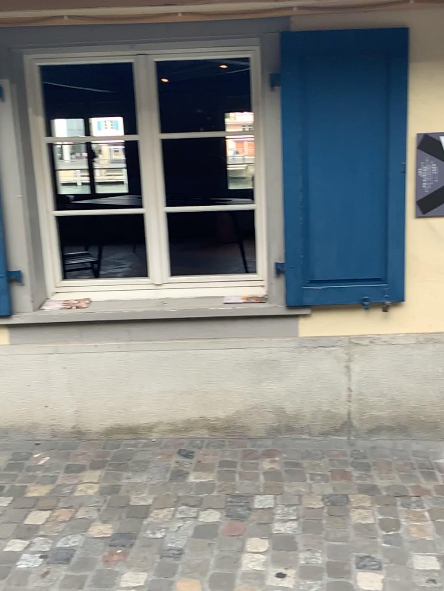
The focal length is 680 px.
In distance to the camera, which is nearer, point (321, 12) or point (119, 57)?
point (321, 12)

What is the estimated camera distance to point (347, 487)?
2950mm

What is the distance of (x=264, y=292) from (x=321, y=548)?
127cm

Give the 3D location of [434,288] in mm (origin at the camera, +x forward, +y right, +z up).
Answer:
(3258, 1028, 33)

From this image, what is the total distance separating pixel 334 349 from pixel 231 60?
1474 millimetres

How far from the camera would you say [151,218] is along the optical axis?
3.48 metres

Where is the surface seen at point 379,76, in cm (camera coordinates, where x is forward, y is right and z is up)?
(304, 72, 99)

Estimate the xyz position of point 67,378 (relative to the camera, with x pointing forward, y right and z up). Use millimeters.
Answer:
(3420, -764, -412)

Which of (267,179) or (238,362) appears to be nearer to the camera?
(267,179)

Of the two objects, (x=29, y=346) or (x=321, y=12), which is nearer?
(x=321, y=12)

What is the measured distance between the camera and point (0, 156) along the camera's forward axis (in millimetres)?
3222

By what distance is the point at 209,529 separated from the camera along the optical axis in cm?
268

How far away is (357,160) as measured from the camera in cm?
312

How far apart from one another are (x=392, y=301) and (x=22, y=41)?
2.13m

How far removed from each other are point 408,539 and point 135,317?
1.60m

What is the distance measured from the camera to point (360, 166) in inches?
123

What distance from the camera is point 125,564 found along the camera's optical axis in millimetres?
2478

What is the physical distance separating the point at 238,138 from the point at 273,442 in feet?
5.00

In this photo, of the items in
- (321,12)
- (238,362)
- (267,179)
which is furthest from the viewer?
(238,362)

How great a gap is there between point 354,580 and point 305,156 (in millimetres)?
1795

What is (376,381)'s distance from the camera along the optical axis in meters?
3.35

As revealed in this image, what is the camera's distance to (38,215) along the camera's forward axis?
11.3 feet

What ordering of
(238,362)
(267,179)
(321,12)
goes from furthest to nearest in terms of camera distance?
(238,362)
(267,179)
(321,12)
